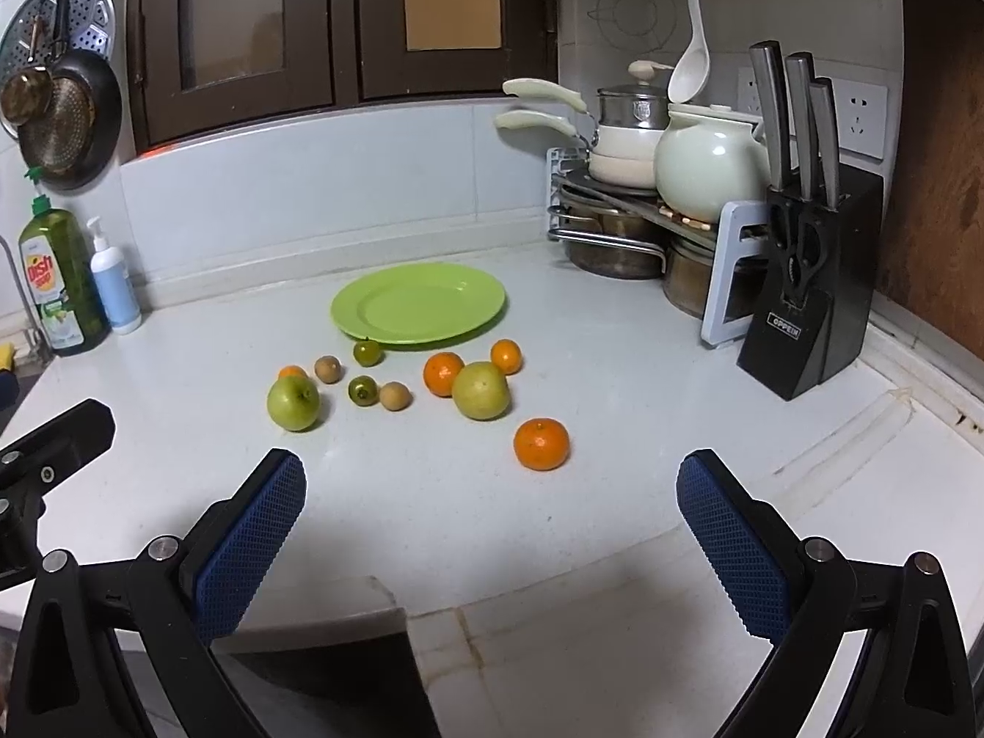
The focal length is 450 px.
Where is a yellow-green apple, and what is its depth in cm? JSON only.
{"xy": [481, 391], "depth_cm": 37.2}
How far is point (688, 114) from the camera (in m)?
0.417
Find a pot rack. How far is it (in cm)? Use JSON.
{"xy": [731, 274], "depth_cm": 42.6}
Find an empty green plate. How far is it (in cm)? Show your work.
Pixel: (419, 301)
Edge pixels: (329, 313), (507, 298)
Size in pixels = sqrt((507 - 329)^2 + (313 - 298)^2) = 179 px
True size ≈ 22.3 cm
Distance from the camera = focal length * true size / size in pixels = 450 * 22.3 / 179 = 56.1 cm
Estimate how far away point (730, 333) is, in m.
0.470
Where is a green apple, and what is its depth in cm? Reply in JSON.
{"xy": [293, 402], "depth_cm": 35.9}
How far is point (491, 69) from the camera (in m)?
0.717
